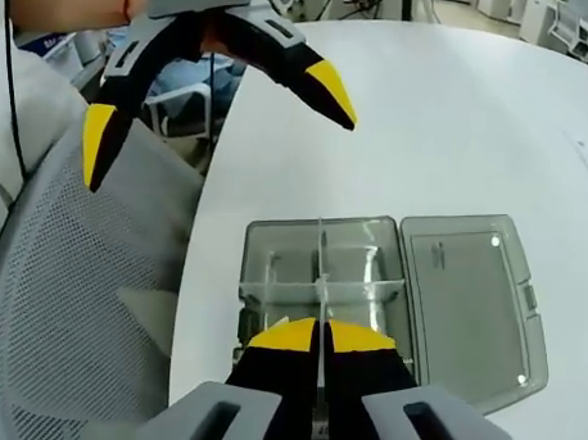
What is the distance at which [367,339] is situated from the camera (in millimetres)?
89

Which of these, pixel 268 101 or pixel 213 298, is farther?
pixel 268 101

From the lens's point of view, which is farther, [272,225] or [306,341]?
[272,225]

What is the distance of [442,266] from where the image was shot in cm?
18.6

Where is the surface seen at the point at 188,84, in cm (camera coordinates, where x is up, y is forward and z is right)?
(47.6, 83.6, -39.3)

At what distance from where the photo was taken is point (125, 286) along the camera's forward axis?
0.718 ft

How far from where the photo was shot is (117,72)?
0.397 ft

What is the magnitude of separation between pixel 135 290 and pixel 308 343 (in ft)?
0.693

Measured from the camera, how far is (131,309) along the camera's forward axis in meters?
0.216

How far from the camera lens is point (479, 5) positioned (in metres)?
2.541

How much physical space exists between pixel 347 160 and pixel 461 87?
26.6 centimetres

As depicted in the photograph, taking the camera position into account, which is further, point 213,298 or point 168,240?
point 168,240

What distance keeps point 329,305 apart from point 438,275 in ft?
0.293

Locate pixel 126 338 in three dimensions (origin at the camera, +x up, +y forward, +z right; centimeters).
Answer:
(-11.1, 20.0, -15.7)

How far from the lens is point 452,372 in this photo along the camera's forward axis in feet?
0.475

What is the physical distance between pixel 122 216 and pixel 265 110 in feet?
0.785

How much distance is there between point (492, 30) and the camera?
85.17 inches
